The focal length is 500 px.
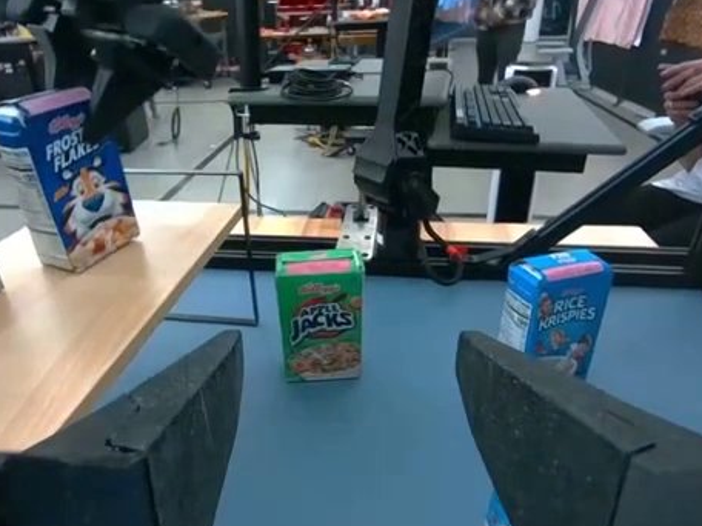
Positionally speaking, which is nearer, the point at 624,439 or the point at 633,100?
the point at 624,439

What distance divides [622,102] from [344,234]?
483.7 cm

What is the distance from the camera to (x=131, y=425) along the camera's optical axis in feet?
0.203

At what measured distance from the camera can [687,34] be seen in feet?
12.356

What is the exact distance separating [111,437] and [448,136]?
1.031 m

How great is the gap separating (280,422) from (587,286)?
0.282 meters

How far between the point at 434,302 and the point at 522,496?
0.529m

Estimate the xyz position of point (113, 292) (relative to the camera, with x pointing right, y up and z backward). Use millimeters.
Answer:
(-173, -22, -347)

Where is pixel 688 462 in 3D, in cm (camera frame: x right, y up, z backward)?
(3.8, -2.2, -5.9)

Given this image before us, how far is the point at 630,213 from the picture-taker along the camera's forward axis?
146.8 cm

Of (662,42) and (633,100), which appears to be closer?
(662,42)

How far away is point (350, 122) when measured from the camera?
1.022m

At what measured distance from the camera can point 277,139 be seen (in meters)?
4.297

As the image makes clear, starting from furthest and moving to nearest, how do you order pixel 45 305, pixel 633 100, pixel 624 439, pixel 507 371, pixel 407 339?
1. pixel 633 100
2. pixel 407 339
3. pixel 45 305
4. pixel 507 371
5. pixel 624 439

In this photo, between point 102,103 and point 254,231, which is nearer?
point 102,103

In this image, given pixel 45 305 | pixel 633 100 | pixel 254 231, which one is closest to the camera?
pixel 45 305

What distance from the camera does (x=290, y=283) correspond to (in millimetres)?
422

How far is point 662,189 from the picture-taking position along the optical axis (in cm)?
141.8

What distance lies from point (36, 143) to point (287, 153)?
3.785 meters

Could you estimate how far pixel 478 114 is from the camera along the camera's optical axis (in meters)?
1.066

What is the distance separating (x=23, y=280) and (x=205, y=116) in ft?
16.149

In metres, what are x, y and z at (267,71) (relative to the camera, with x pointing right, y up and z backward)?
(-0.194, 0.439, -1.128)

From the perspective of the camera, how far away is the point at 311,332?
0.450 meters
